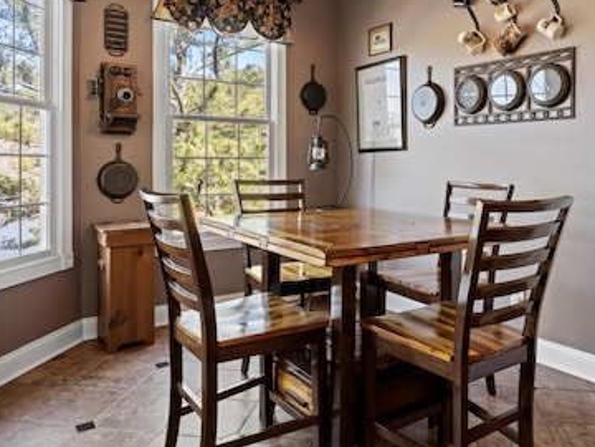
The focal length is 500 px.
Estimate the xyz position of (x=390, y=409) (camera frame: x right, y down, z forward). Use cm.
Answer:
(36, 69, 192)

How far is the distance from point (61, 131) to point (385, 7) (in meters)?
2.50

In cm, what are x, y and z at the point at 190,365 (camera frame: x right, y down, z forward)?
(-59, 80, 303)

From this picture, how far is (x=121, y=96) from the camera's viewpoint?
10.7 feet

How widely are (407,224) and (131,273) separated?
1858 millimetres

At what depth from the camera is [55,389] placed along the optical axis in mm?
2755

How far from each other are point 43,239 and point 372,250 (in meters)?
2.37

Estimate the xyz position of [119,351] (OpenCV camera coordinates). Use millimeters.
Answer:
(-1054, 757, 3227)

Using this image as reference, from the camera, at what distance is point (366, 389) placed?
72.0 inches

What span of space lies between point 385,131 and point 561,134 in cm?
149

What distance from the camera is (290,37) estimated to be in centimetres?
394

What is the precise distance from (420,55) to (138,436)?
9.53ft

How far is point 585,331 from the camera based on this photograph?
8.63ft

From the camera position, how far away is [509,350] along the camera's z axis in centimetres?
159

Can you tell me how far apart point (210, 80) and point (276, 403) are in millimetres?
2544

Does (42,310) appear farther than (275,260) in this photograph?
Yes

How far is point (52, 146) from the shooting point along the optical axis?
3.16 meters

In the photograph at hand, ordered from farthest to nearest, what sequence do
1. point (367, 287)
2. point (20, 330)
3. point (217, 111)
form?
point (217, 111)
point (20, 330)
point (367, 287)

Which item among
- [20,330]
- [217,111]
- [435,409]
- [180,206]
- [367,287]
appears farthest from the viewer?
[217,111]

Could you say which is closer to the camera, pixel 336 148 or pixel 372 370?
pixel 372 370

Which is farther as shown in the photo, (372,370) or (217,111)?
(217,111)

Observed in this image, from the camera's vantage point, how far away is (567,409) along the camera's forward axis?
2.34 metres

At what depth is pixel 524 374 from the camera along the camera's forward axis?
5.39 ft
